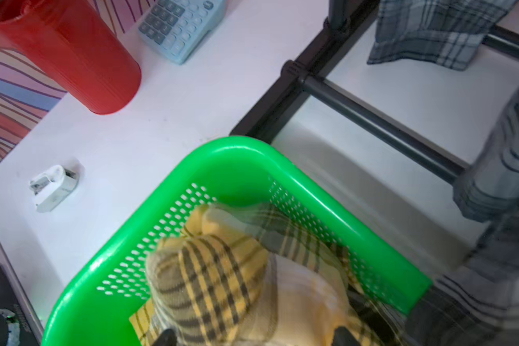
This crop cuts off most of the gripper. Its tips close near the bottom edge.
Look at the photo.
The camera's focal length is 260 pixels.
Query: From where the fingers are now, what move reaches the red plastic cup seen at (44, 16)? Give all three directions. [centimetres] A rough figure will do.
Result: left 24cm, up 12cm, forward 27cm
